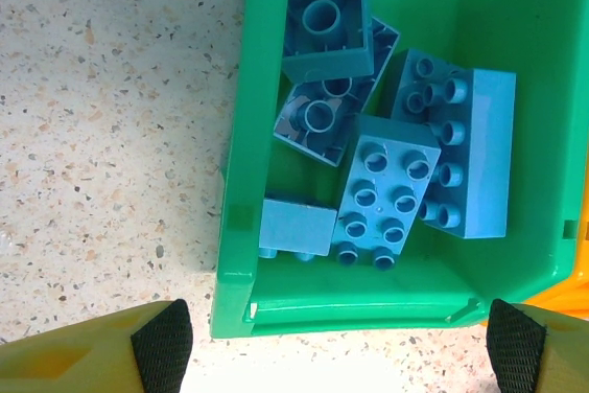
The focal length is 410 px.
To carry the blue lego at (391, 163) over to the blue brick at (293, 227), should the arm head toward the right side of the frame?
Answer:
No.
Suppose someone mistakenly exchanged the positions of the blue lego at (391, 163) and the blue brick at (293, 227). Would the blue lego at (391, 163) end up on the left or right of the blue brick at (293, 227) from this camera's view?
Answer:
Left.
